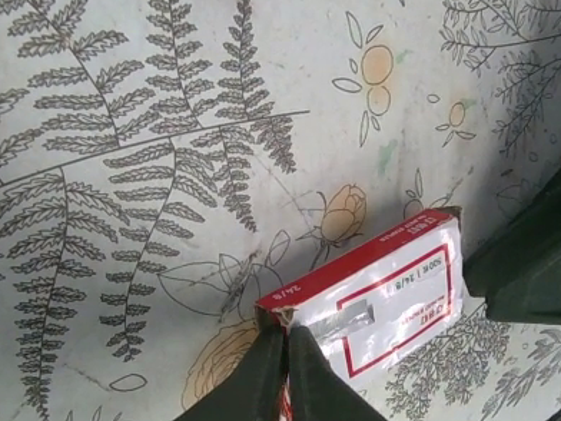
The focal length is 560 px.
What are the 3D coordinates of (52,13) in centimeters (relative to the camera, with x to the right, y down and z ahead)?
(-4.3, -3.7, 11.0)

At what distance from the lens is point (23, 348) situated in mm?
117

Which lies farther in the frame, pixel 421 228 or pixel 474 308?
pixel 474 308

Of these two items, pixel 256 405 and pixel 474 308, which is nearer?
pixel 256 405

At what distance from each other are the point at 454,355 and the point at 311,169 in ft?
0.378

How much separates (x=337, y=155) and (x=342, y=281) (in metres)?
0.037

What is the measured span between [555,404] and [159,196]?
27.1 cm

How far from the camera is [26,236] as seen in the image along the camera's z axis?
4.48 inches

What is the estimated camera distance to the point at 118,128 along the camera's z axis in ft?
0.398

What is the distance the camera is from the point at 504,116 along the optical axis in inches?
8.17

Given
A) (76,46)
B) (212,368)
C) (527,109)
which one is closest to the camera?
(76,46)

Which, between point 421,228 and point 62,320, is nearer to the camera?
point 62,320

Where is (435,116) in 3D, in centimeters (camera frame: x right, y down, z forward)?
(5.1, -3.0, 18.4)

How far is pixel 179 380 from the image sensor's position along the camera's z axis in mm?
143

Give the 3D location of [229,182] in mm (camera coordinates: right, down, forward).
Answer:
(-13, -7, 141)

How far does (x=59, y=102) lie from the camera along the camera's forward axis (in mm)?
113

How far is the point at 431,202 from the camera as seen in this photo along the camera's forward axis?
0.628 ft

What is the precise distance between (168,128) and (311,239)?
5.4 cm

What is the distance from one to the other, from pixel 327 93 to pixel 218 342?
73 millimetres

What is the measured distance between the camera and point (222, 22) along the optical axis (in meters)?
0.132

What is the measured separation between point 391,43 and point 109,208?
94mm

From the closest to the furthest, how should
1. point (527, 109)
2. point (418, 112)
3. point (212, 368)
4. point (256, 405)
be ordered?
1. point (256, 405)
2. point (212, 368)
3. point (418, 112)
4. point (527, 109)

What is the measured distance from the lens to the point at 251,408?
8.8 cm
